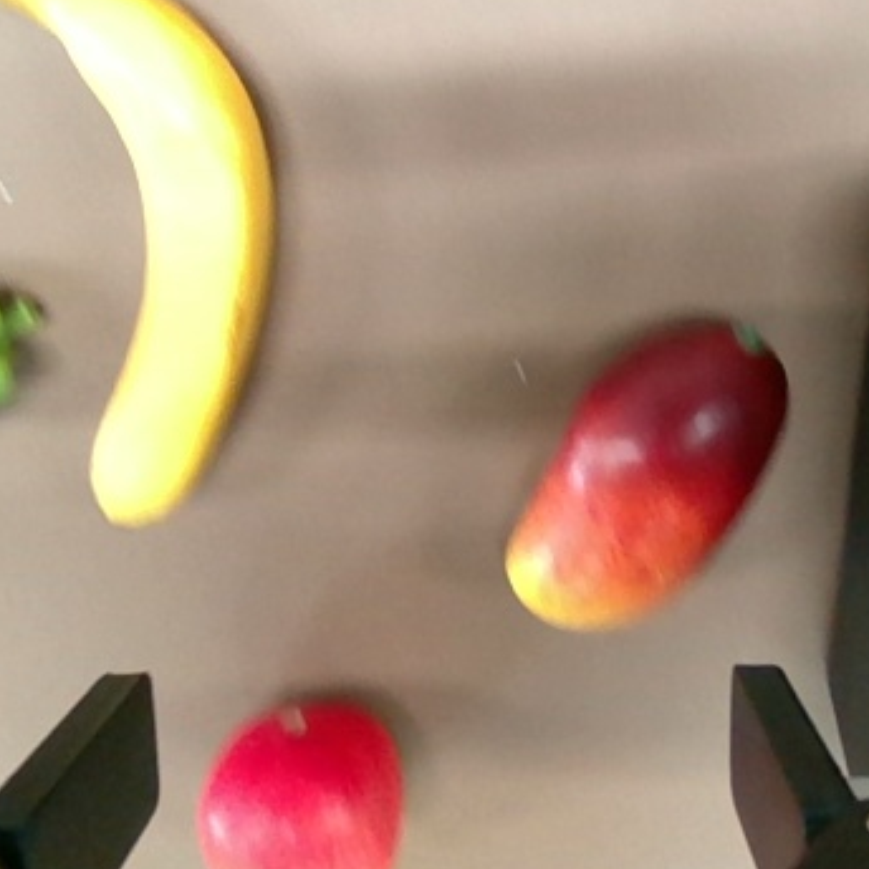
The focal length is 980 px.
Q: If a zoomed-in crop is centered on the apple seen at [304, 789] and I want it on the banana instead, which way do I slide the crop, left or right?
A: left
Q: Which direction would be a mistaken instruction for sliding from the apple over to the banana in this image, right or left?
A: right
